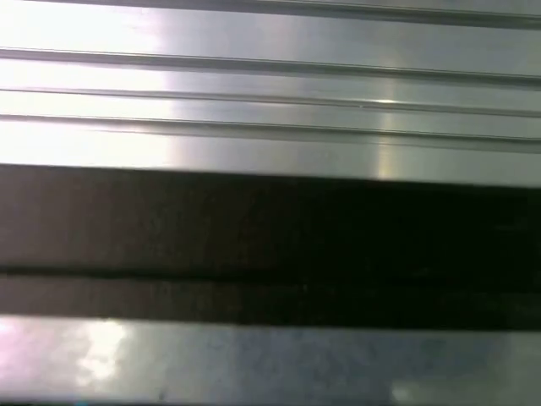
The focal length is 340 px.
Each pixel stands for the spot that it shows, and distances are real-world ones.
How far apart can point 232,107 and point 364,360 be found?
161mm

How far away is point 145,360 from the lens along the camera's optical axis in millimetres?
173

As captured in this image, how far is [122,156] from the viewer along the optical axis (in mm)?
194

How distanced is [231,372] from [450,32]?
23.6 cm

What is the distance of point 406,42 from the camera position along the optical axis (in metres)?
0.203

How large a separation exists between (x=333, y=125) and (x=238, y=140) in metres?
0.058

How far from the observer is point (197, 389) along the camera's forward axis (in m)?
0.170

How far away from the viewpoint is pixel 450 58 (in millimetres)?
203

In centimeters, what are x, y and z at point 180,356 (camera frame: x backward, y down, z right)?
(-17.3, 7.7, -4.6)

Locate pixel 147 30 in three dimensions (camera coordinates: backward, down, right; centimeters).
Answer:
(-19.8, -10.6, -7.3)

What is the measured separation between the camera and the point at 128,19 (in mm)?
198

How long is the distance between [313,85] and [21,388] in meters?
0.229

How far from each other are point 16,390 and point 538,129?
32.9cm

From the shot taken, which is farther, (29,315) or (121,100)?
(121,100)

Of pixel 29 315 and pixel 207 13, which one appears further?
pixel 207 13

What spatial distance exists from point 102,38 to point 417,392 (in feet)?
0.872

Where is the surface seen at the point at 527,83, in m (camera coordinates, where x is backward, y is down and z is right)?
(-0.205, -0.077, 0.159)

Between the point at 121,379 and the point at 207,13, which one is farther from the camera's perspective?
the point at 207,13

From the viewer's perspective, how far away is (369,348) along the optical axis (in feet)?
0.578

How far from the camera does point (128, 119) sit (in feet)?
0.655

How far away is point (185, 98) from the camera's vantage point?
0.201 meters
